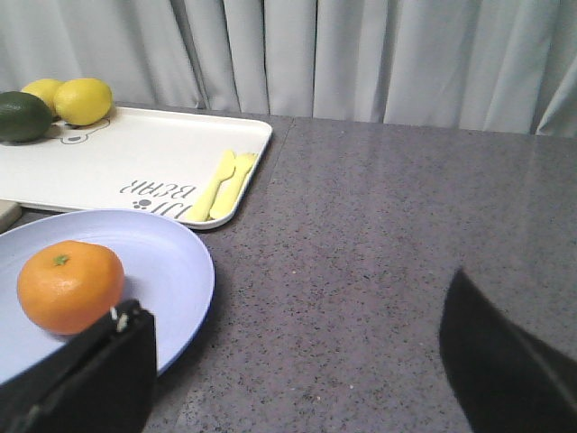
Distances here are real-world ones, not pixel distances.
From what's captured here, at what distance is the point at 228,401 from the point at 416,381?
0.446ft

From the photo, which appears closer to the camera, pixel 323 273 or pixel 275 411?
pixel 275 411

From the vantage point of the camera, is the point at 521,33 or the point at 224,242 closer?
the point at 224,242

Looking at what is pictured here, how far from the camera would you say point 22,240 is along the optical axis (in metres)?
0.415

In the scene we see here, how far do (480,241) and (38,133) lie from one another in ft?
1.878

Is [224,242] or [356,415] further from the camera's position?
[224,242]

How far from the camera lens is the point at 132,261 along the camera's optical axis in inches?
16.55

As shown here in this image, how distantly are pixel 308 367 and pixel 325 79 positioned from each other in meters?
0.467

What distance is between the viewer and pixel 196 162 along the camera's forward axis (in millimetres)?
578

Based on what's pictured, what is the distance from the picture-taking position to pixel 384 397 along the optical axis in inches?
12.33

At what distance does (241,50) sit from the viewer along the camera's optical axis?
0.673 meters

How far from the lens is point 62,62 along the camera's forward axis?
74.5 cm

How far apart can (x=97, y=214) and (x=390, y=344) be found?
0.984ft

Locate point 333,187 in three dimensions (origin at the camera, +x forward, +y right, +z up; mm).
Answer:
(540, 58, 23)

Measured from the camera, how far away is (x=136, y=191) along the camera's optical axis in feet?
1.703

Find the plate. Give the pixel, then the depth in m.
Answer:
(172, 262), 0.412 m

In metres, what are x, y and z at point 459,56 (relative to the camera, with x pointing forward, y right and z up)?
(0.629, 0.244, 0.210)

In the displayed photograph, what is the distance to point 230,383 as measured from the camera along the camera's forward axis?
0.321m
